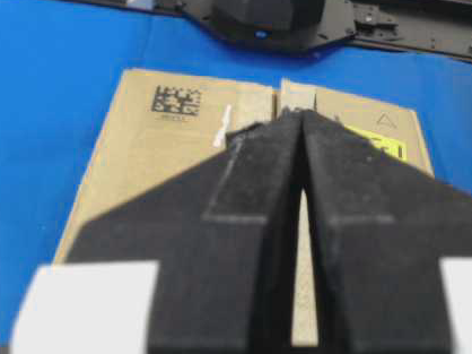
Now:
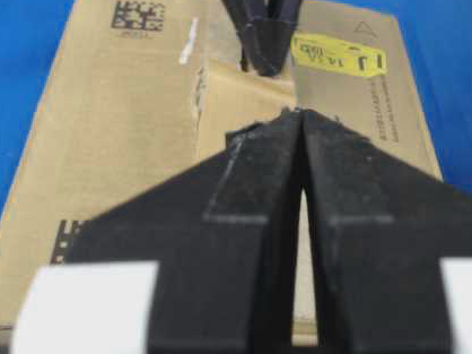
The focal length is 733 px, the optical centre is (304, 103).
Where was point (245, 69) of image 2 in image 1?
hidden
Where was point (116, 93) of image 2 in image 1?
[155, 171]
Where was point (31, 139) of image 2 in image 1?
[75, 210]
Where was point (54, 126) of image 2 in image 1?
[97, 198]
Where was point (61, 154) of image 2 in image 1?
hidden
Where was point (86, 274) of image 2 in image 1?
on the gripper
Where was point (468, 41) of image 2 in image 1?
out of view
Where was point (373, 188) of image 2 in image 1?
on the gripper
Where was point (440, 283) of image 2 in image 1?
on the gripper
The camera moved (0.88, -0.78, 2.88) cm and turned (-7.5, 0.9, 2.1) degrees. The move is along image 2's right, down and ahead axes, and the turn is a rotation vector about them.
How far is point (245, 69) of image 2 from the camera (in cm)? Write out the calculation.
Same point in image 1: hidden, so can't triangulate
Depth by eye ≈ 43.8 cm
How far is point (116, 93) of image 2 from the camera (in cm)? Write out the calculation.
Same point in image 1: (155, 171)
Lens distortion: small
Corrected for the turn = (155, 171) rotated by (7.5, -0.9, -2.1) degrees = (144, 81)
Parallax in x = 144 − 116 = 28 px
Pixels from centre = 144 − 304 = -160 px
Depth = (focal length × move right − pixels from centre × move ahead) / parallax = (733 × 0.88 − (-160) × 2.88) / 28 = (645.04 − (-460.8)) / 28 = 1105.84 / 28 = 39.5 cm
